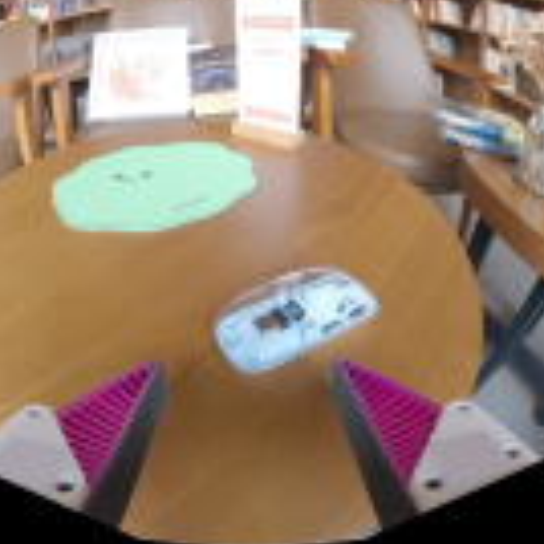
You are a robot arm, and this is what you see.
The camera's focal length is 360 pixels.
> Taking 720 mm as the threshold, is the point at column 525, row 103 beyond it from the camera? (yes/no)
Yes
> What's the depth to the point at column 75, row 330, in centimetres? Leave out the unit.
22.9
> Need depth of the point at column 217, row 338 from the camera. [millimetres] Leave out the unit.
237
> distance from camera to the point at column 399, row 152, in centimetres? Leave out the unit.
74.3
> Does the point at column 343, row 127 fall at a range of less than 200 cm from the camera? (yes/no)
Yes
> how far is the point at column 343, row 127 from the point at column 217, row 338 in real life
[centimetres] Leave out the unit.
78.5
